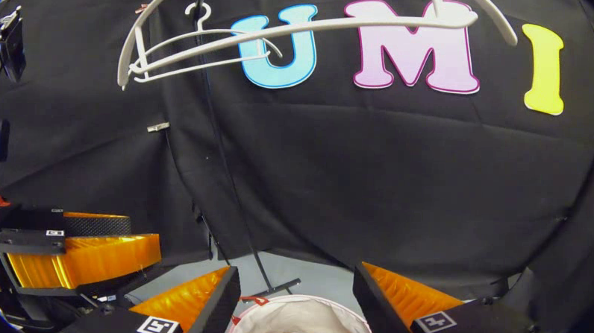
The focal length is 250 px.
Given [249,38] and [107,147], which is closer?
[249,38]

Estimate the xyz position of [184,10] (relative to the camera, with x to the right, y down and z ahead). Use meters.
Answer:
(-0.447, -0.711, 0.677)

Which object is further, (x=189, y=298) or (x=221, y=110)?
(x=221, y=110)

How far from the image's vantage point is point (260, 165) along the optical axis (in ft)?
2.968

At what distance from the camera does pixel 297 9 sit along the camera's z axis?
546 millimetres

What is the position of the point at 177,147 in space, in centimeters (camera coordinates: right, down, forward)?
(-55.6, -9.7, 101.4)

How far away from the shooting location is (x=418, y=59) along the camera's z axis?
0.490 metres

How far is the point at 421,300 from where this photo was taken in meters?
0.086

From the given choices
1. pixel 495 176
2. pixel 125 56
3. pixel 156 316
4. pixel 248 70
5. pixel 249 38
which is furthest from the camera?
pixel 248 70

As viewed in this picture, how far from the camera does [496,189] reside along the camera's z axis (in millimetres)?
525

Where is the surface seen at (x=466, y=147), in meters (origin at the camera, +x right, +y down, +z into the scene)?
(0.462, -0.055, 0.531)

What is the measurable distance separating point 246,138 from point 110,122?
60.4 cm

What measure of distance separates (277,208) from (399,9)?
908 mm

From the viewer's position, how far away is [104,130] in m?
0.735

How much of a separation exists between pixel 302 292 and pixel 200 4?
3.691ft

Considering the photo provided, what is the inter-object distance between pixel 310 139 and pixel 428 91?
39.6 cm

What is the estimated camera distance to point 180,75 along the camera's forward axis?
0.868 m

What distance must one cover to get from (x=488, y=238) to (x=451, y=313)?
82.9 centimetres

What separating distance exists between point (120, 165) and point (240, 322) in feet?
2.768

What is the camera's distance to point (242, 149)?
906mm

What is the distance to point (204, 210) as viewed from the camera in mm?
1152

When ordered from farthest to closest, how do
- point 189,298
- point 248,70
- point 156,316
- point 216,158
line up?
1. point 216,158
2. point 248,70
3. point 189,298
4. point 156,316

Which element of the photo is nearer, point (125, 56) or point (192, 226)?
point (125, 56)
